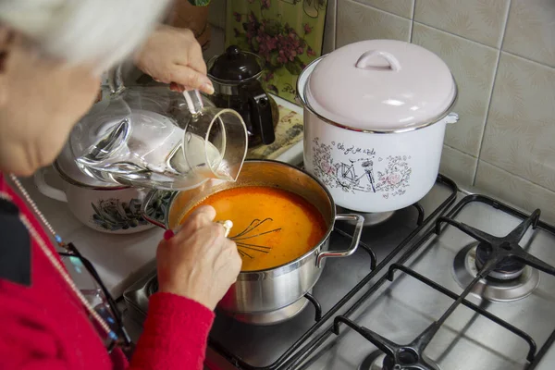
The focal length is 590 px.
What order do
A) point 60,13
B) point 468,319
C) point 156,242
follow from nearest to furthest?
point 60,13
point 468,319
point 156,242

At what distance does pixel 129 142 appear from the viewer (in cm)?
79

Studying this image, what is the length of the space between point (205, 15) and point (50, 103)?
0.84 metres

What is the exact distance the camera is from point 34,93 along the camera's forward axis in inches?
16.2

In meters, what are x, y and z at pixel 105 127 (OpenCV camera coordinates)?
(-0.24, -0.08, 0.82)

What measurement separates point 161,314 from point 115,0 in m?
0.33

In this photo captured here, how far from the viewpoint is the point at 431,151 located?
2.70 feet

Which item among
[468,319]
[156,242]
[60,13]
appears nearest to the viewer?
[60,13]

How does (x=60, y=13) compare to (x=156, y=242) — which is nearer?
(x=60, y=13)

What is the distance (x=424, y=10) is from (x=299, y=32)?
0.26 m

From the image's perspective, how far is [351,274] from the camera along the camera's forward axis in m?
0.86

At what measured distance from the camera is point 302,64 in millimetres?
1133

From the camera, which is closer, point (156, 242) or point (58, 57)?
point (58, 57)

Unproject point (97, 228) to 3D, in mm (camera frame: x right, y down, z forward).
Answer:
(-282, 68, 925)

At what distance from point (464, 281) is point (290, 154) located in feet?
1.27

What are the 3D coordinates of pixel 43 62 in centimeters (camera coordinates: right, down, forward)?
(-16, -8, 40)

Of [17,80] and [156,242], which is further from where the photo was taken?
[156,242]

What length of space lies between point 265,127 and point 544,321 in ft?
1.72

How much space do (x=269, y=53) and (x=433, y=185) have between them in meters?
0.43

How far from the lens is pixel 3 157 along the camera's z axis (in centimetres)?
42

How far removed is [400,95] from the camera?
760mm

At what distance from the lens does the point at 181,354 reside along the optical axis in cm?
58

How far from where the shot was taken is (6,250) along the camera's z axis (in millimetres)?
472
